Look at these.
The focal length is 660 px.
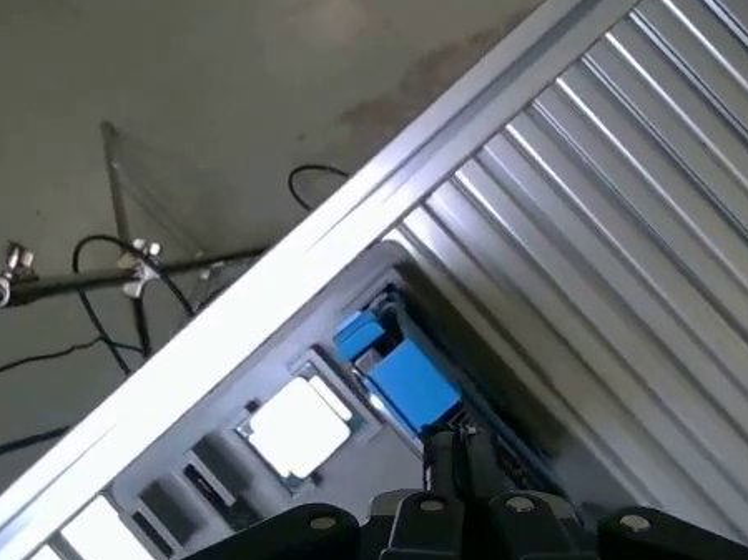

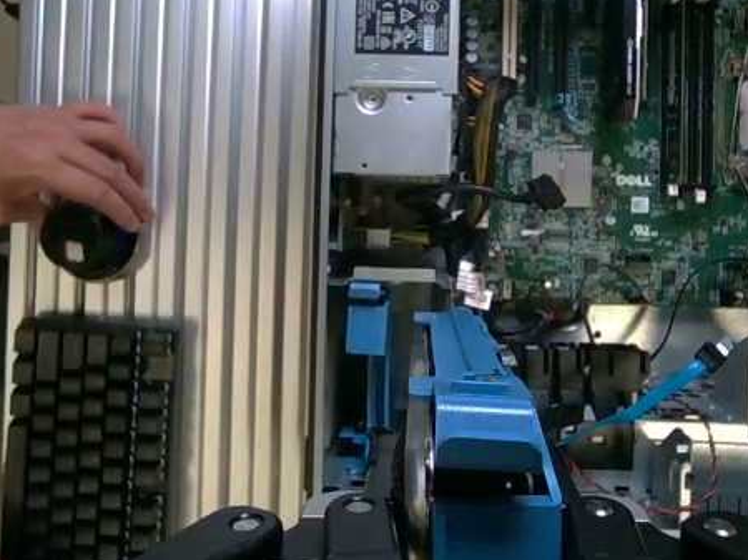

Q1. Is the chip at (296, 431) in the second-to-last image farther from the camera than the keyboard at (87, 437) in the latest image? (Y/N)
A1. N.

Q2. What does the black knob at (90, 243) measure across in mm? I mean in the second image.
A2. 66 millimetres.

